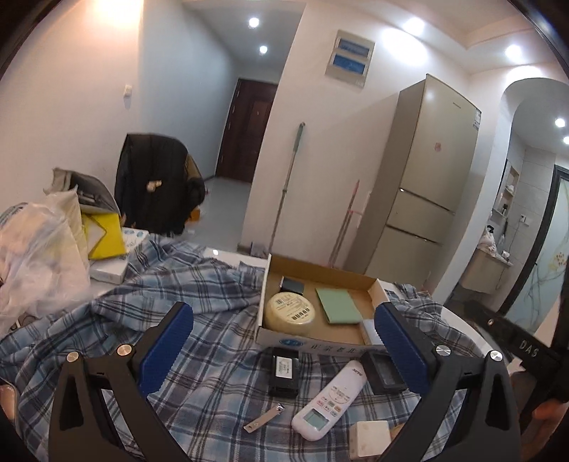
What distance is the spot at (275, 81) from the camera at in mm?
~3417 millimeters
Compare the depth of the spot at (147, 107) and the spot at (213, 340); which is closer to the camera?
the spot at (213, 340)
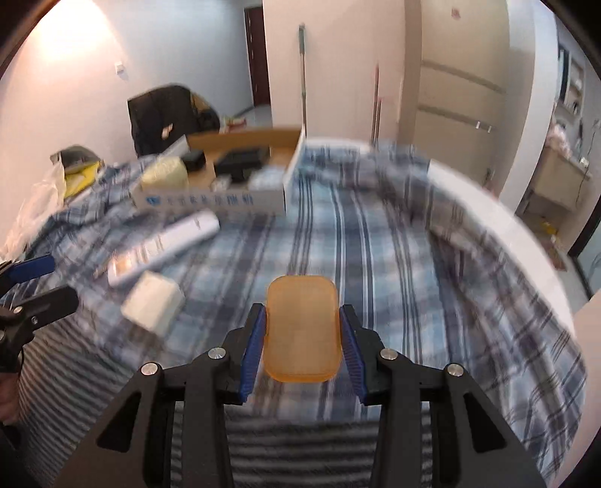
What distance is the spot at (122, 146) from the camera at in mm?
~1388 millimeters
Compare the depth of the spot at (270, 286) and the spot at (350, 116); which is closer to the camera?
the spot at (270, 286)
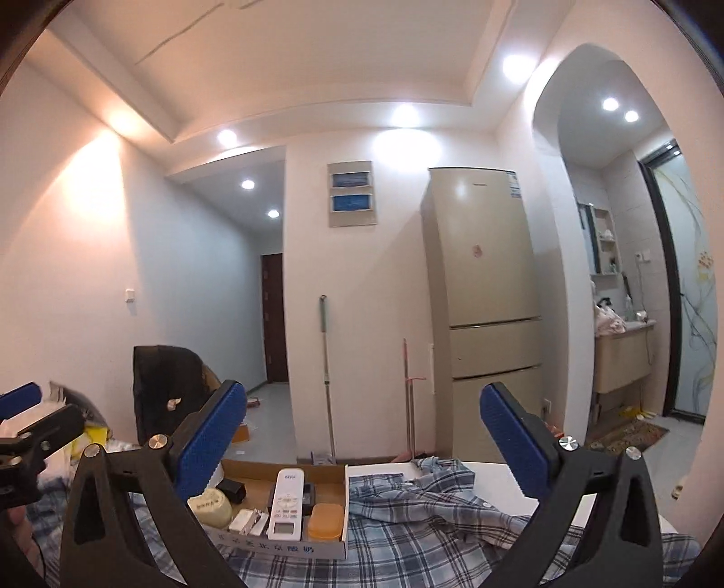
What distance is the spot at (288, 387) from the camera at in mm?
~3975 millimeters
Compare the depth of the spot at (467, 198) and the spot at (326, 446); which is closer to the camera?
the spot at (467, 198)
